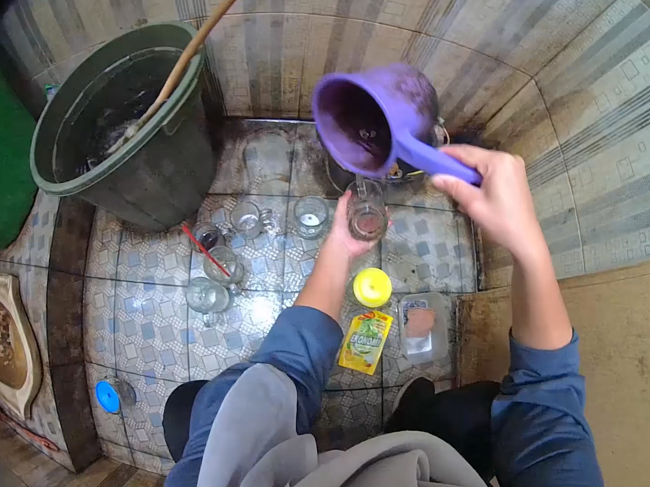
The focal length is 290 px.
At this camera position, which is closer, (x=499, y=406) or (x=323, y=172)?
(x=499, y=406)

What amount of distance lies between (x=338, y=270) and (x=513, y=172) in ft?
0.97

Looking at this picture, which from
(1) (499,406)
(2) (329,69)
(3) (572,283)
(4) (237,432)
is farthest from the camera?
(2) (329,69)

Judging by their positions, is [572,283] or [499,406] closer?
[499,406]

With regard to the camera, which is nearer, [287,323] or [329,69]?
[287,323]

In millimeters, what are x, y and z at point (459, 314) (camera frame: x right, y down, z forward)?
(349, 187, 666)

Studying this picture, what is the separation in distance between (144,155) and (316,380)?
0.45 metres

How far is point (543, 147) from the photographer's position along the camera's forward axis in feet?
1.59

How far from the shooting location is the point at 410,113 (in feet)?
0.94

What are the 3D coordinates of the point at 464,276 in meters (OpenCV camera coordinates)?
(0.405, 0.094, 0.760)

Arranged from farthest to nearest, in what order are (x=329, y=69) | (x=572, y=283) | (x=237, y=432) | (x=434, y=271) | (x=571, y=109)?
1. (x=434, y=271)
2. (x=329, y=69)
3. (x=571, y=109)
4. (x=572, y=283)
5. (x=237, y=432)

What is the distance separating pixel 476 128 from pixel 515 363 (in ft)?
2.44

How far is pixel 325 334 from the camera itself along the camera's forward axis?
373 mm

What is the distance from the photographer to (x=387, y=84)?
0.28m

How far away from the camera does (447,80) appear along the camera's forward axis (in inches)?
22.89

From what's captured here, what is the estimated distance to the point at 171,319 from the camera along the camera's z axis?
64.7cm

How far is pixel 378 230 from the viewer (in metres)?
0.49

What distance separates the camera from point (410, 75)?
29.3cm

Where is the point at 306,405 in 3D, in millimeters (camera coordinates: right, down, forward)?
(-26, 179, 281)

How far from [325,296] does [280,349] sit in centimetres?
10.8

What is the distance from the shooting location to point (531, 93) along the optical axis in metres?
0.51

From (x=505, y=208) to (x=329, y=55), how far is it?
55.9 cm

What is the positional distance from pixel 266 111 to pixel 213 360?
69.6 centimetres
